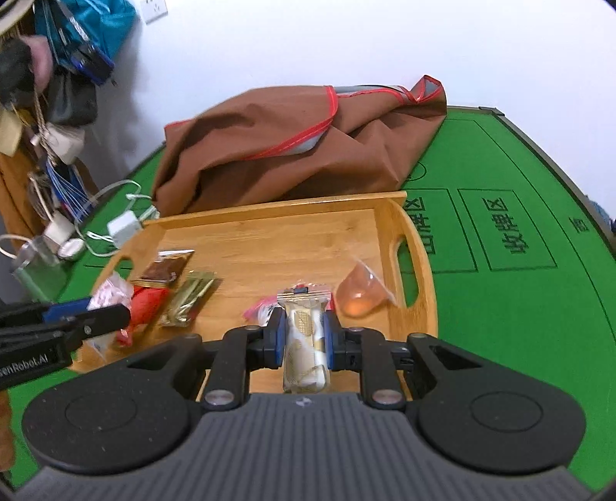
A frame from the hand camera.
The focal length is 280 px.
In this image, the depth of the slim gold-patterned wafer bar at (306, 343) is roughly 13 centimetres.
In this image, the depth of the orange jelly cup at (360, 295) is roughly 24 centimetres.
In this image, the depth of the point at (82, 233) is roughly 49 centimetres.
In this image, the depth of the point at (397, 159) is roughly 37 centimetres.
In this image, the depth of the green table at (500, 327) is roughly 21 centimetres.
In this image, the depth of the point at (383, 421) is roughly 5 centimetres.
